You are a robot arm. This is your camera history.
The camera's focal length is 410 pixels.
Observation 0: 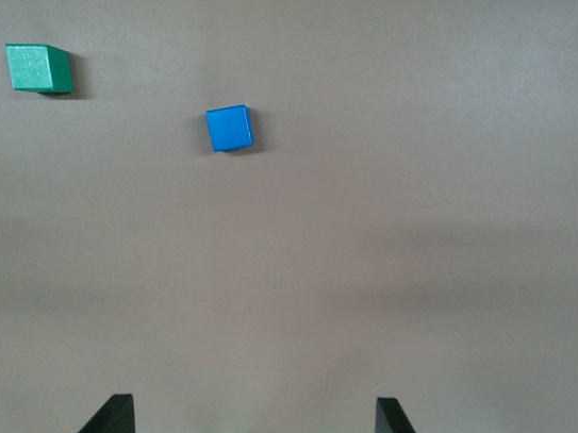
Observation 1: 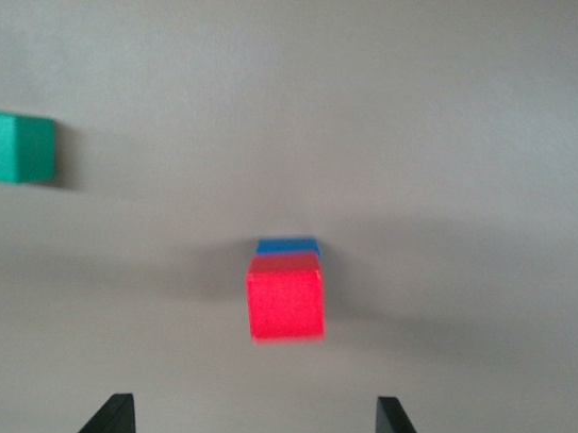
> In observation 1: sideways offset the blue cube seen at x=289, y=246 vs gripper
14 millimeters right, approximately.
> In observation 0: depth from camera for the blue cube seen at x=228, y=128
I'd say 506 millimeters.
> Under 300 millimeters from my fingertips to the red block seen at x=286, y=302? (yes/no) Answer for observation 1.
yes
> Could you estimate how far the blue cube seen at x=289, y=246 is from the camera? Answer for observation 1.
It's about 335 millimeters away.
